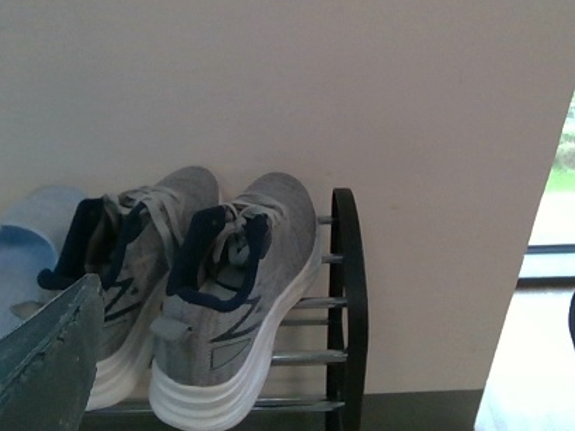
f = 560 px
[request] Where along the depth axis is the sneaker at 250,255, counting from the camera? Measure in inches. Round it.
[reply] From the viewpoint of this photo, the sneaker at 250,255 is 17 in away.
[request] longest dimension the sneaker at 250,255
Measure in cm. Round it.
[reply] In the real world, the longest dimension of the sneaker at 250,255 is about 25 cm.
